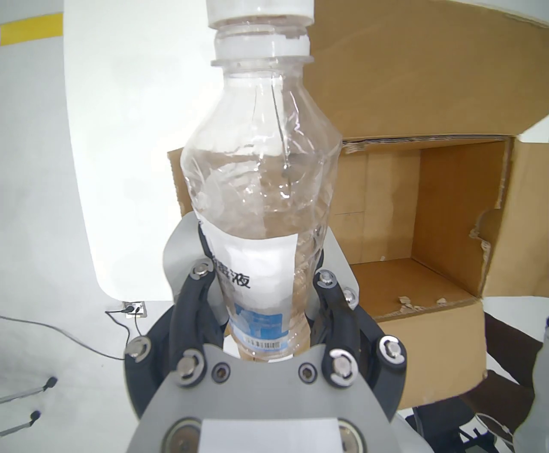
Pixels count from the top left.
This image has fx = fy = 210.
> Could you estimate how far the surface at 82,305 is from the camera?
103.5cm.
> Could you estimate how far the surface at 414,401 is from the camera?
25.6cm.
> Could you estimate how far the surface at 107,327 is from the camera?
107.5cm.
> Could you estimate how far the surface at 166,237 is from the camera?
37.9cm.
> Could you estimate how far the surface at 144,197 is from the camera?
35.7cm.
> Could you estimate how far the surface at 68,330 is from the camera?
106.6cm.
